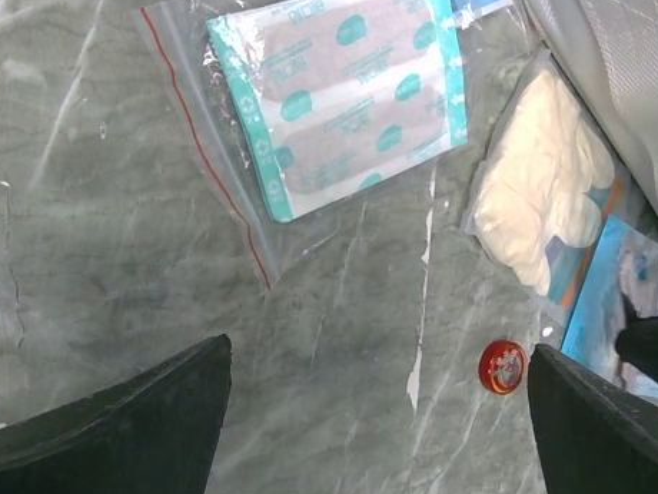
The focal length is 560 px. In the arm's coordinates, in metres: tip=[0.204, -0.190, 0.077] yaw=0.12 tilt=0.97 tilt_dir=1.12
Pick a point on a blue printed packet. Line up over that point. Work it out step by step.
Blue printed packet: at (645, 289)
Spot straight below the gripper: (271, 317)
Gap right in the image: about 0.228 m
Gap up in the image: about -0.003 m
Image right, in the arm's axes = (cos(yaw), sin(yaw)) = (cos(0.12), sin(0.12)) = (0.993, 0.120)
Image up, in the arm's axes = (-sin(yaw), cos(yaw)) = (-0.120, 0.993)
Move = gap right * image right + gap up * image up = 0.228 * (0.993, 0.120) + (-0.003) * (-0.120, 0.993) = (0.227, 0.024) m
Goal = tip + move = (0.204, -0.190) + (0.227, 0.024) = (0.431, -0.166) m
Distance to move = sqrt(0.227^2 + 0.024^2) = 0.228 m
Lined up before moving (within 0.02 m)? 0.228 >= 0.02, so no
